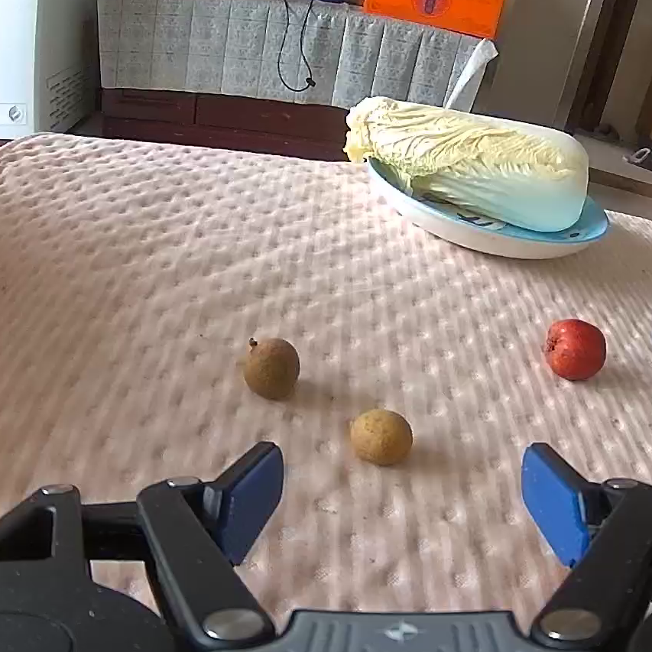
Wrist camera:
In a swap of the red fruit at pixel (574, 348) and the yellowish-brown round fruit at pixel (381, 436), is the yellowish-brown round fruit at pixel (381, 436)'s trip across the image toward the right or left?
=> right
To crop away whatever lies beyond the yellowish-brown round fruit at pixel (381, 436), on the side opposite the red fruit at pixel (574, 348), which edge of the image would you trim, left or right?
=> left
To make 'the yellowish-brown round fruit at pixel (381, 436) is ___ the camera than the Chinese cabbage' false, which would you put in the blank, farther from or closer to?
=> farther from
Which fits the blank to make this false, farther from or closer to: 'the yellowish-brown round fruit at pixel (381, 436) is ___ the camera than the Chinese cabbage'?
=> farther from
